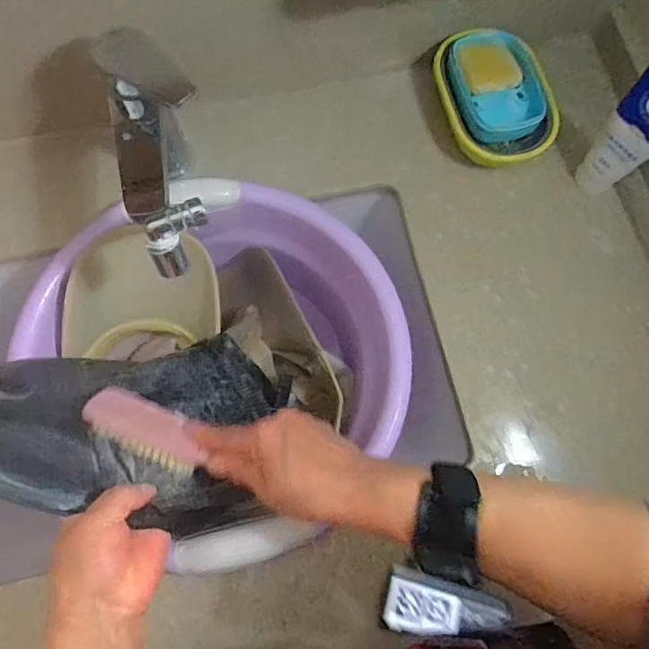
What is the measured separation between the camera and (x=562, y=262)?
0.529m

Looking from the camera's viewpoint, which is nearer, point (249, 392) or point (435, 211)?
point (249, 392)

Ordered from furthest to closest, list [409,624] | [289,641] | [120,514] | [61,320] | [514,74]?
[514,74] > [61,320] > [289,641] > [120,514] > [409,624]

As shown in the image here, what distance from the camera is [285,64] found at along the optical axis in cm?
56.0

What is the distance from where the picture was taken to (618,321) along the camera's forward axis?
512 mm

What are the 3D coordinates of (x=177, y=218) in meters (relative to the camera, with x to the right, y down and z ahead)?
(-0.103, -0.075, 0.373)

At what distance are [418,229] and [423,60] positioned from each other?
0.644ft

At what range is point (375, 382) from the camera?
50.7 centimetres

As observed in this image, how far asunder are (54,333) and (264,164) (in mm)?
269

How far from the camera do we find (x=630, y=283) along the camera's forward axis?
0.526 metres

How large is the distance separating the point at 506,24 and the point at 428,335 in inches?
13.32

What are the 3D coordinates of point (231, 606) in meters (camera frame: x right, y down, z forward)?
(-0.076, 0.232, 0.436)

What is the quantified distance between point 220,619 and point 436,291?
1.143 ft

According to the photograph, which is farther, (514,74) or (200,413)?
(514,74)

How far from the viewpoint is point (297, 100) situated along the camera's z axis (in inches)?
22.56

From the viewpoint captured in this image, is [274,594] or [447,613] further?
[274,594]

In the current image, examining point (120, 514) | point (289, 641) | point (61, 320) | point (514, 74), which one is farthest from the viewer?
point (514, 74)

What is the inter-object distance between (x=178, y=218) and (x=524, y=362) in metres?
0.339

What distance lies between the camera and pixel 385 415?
1.553ft

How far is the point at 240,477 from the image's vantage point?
1.186 ft

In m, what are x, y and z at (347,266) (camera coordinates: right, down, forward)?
(0.022, -0.056, 0.513)

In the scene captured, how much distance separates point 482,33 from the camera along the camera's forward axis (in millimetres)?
550

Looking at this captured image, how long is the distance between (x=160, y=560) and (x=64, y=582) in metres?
0.060
